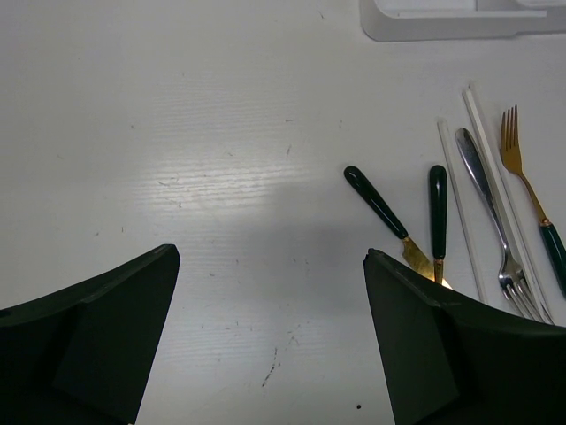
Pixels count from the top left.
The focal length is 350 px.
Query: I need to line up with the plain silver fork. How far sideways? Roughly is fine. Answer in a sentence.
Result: The sideways correction needed to align the end effector with the plain silver fork is 220 mm to the right.
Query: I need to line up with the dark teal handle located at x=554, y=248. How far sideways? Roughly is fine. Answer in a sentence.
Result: The sideways correction needed to align the end effector with the dark teal handle located at x=554, y=248 is 252 mm to the right.
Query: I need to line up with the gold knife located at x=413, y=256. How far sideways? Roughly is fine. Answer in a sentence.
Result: The sideways correction needed to align the end effector with the gold knife located at x=413, y=256 is 124 mm to the right.
